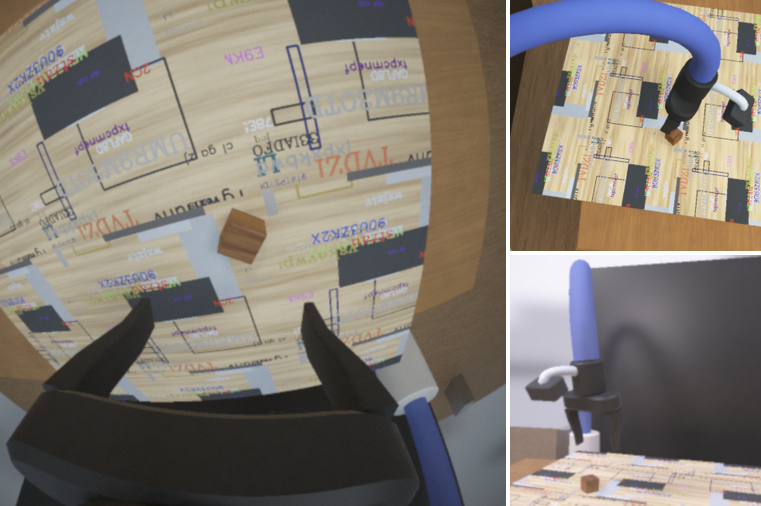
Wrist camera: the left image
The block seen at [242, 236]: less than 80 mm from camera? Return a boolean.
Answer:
false
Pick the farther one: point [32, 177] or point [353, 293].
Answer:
point [353, 293]
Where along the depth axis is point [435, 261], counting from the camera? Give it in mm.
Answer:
approx. 208 mm
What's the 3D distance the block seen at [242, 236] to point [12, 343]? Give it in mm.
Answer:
approx. 399 mm
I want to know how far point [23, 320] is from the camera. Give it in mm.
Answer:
approx. 240 mm
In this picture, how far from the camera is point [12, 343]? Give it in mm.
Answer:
approx. 274 mm
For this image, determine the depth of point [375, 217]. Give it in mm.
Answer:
approx. 181 mm
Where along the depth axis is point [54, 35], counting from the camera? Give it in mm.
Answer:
approx. 98 mm
